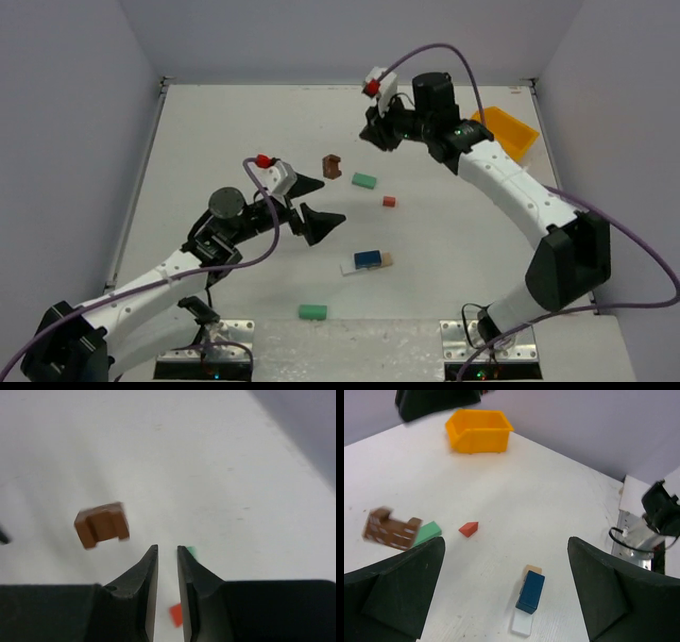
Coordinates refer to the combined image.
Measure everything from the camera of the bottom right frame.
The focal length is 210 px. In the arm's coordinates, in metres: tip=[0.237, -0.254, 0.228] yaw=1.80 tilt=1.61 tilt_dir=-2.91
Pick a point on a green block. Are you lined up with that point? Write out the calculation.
Green block: pixel (426, 532)
Where the gripper would land, going straight down: (485, 636)
Gap right in the picture ≈ -0.128 m
Gap up in the picture ≈ 0.168 m
Picture right, in the arm's axes = (cos(yaw), sin(yaw)) = (cos(1.80), sin(1.80)) = (-0.227, 0.974)
Picture up, in the arm's axes = (-sin(yaw), cos(yaw)) = (-0.974, -0.227)
Move = gap right × picture right + gap up × picture up = -0.128 × (-0.227, 0.974) + 0.168 × (-0.974, -0.227) = (-0.135, -0.163) m
Goal = tip + move = (0.237, -0.254) + (-0.135, -0.163) = (0.102, -0.417) m
Distance to move = √((-0.135)² + (-0.163)²) = 0.212 m
Lined up (within 0.02 m)? 0.212 ≥ 0.02, so no
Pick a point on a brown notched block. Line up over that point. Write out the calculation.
Brown notched block: pixel (391, 530)
Where the gripper would land, going straight down: (485, 636)
Gap right in the picture ≈ -0.119 m
Gap up in the picture ≈ 0.062 m
Picture right, in the arm's axes = (cos(yaw), sin(yaw)) = (cos(1.80), sin(1.80)) = (-0.227, 0.974)
Picture up, in the arm's axes = (-sin(yaw), cos(yaw)) = (-0.974, -0.227)
Move = gap right × picture right + gap up × picture up = -0.119 × (-0.227, 0.974) + 0.062 × (-0.974, -0.227) = (-0.033, -0.130) m
Goal = tip + move = (0.237, -0.254) + (-0.033, -0.130) = (0.204, -0.384) m
Distance to move = √((-0.033)² + (-0.130)²) = 0.134 m
Already lined up (within 0.02 m)? 0.134 ≥ 0.02, so no
